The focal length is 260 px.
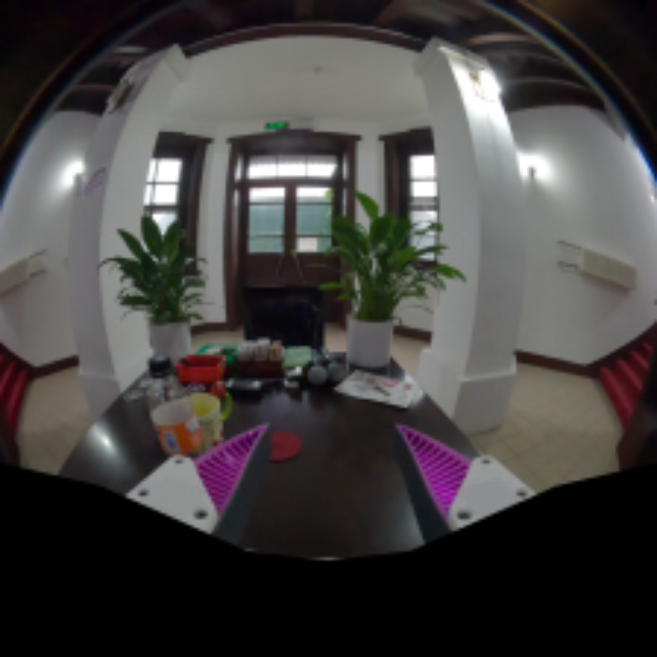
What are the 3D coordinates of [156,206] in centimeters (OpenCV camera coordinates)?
(-237.7, -165.1, 260.4)

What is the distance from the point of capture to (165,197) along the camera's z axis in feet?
8.950

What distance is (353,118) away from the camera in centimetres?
281.5

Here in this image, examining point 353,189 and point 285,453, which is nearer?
point 285,453

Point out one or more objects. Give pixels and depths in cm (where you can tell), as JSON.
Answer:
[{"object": "round dark table", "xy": [329, 464], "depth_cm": 41.7}, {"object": "dark wooden double door", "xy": [291, 230], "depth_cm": 365.4}, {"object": "see-through plastic cup", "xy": [186, 420]}, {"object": "tall green leafy plant", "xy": [156, 274]}]

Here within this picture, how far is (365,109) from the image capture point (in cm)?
253.5

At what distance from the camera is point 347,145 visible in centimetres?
298.7

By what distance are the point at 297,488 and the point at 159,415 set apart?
0.251 metres

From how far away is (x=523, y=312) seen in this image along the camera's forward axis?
8.205ft

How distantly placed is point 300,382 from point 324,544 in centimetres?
48.9

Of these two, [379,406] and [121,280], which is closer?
[379,406]

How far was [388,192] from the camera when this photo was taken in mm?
3181

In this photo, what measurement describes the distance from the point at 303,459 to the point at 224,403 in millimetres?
278

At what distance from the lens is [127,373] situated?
1226mm

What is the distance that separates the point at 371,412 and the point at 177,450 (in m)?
0.452

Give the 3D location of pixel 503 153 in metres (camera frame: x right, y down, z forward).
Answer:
(1.014, -1.015, 0.946)

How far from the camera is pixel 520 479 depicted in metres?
0.905

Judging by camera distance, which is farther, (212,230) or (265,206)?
(265,206)
